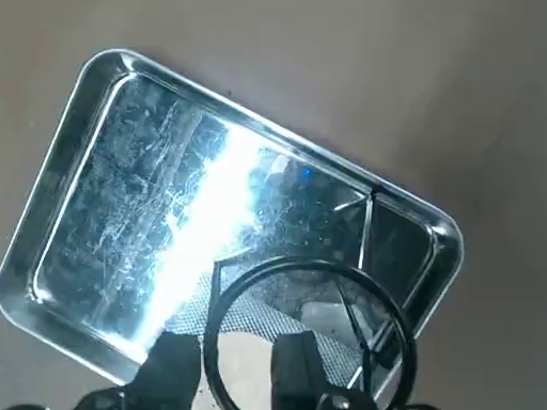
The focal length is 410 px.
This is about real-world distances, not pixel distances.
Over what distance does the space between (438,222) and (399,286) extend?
0.163ft

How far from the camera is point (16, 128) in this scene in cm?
28.7

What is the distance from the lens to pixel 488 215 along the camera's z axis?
10.27 inches

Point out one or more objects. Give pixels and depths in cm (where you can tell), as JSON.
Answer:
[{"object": "black wire stand", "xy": [310, 265]}, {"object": "shiny metal tray", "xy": [122, 195], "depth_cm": 28.3}]

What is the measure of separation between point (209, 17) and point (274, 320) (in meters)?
0.20

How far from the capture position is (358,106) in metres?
0.26

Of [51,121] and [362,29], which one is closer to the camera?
[362,29]

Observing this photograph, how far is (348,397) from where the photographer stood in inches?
4.05

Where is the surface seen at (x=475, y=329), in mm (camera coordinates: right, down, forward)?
(132, 81, 268)

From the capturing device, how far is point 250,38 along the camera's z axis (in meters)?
0.27

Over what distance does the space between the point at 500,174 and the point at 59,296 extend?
311mm

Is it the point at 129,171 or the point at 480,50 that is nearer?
the point at 480,50

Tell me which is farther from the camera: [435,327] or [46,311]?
[46,311]

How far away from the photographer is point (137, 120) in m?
0.28

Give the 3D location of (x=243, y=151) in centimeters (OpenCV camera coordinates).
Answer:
(-2.0, -3.5, 27.2)

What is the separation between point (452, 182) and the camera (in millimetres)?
261

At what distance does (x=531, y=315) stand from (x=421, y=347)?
72 millimetres

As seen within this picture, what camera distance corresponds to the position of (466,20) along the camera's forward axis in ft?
0.83
